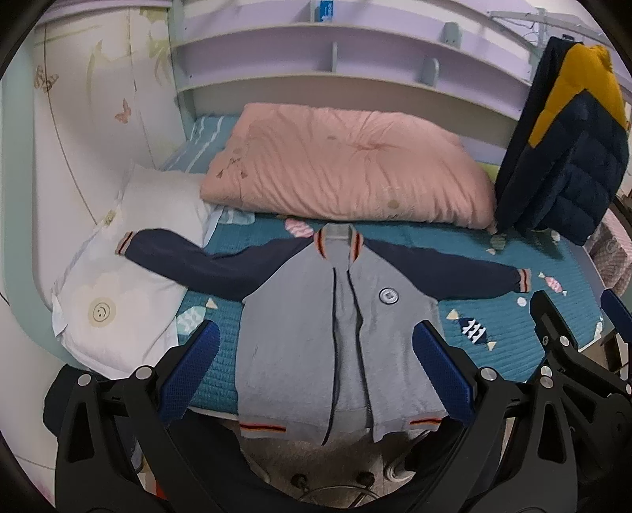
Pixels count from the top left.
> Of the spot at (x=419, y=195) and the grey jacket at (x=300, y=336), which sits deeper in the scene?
The spot at (x=419, y=195).
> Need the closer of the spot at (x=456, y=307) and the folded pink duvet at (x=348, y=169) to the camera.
The spot at (x=456, y=307).
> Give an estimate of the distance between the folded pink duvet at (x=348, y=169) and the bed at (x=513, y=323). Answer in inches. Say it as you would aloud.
Twenty-six inches.
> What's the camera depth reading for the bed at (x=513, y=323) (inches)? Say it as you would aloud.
Nineteen inches.
